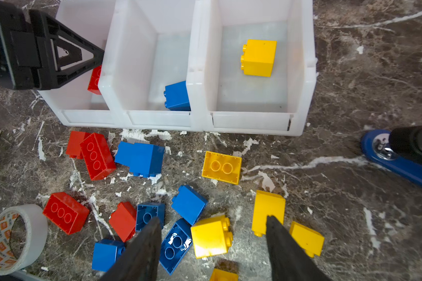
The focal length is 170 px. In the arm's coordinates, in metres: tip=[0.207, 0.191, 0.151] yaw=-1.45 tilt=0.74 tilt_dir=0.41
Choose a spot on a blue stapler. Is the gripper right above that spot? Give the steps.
Blue stapler: pixel (414, 160)
Spot straight below the gripper: (237, 194)
Offset right in the picture ≈ 0.171 m
Offset up in the picture ≈ 0.036 m
Picture right, in the arm's axes = (cos(yaw), sin(yaw)) = (cos(-1.45), sin(-1.45)) = (0.121, -0.993)
Picture up, in the arm's axes = (-sin(yaw), cos(yaw)) = (0.993, 0.121)
Move = offset right × picture right + offset up × picture up = 0.171 × (0.121, -0.993) + 0.036 × (0.993, 0.121) = (0.056, -0.165) m
Target = tip + move = (0.207, 0.191) + (0.056, -0.165) = (0.263, 0.026) m
Length of the move = √(0.056² + (-0.165)²) = 0.174 m
Lined up (within 0.02 m)? 0.174 ≥ 0.02, so no
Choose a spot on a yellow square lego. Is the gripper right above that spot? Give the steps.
Yellow square lego: pixel (211, 237)
Spot straight below the gripper: (237, 194)
Offset right in the picture ≈ -0.029 m
Offset up in the picture ≈ -0.042 m
Picture right, in the arm's axes = (cos(yaw), sin(yaw)) = (cos(-1.45), sin(-1.45)) = (0.121, -0.993)
Picture up, in the arm's axes = (-sin(yaw), cos(yaw)) = (0.993, 0.121)
Move = offset right × picture right + offset up × picture up = -0.029 × (0.121, -0.993) + (-0.042) × (0.993, 0.121) = (-0.045, 0.024) m
Target = tip + move = (0.207, 0.191) + (-0.045, 0.024) = (0.162, 0.215) m
Length of the move = √((-0.045)² + 0.024²) = 0.051 m
Lined up (within 0.02 m)? 0.051 ≥ 0.02, so no
